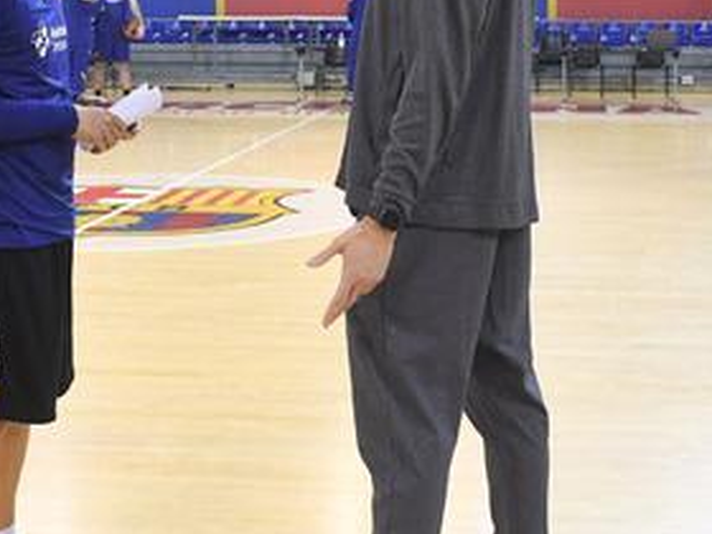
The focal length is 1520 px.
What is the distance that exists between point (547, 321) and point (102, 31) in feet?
36.5

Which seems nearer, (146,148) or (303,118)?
(146,148)

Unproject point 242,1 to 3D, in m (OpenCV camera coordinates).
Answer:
(-1.40, -3.30, 18.88)

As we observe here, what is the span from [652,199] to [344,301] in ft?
22.1

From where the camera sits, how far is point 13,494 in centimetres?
333

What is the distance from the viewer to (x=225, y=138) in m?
12.6

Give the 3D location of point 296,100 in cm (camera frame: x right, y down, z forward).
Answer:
(-66, -184, 1678)

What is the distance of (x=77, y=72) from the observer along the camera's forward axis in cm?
1354

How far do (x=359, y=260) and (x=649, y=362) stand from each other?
2916 millimetres

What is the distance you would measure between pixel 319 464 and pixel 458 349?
1.58 meters

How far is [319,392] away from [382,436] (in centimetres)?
222

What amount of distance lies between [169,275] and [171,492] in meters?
2.89

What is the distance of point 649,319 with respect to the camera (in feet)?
19.1

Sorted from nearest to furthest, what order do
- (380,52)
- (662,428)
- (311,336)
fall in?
1. (380,52)
2. (662,428)
3. (311,336)

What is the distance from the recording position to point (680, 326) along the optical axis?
18.7 ft

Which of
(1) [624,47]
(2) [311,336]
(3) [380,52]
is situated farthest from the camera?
(1) [624,47]

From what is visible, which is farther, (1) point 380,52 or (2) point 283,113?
(2) point 283,113

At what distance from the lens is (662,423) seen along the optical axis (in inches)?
176

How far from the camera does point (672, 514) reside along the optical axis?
3.69 metres

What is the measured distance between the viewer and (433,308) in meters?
2.58

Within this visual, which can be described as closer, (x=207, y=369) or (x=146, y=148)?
(x=207, y=369)

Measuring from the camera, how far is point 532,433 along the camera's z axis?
2.87 meters

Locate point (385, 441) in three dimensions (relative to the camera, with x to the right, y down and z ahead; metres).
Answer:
(0.05, 0.30, 2.63)
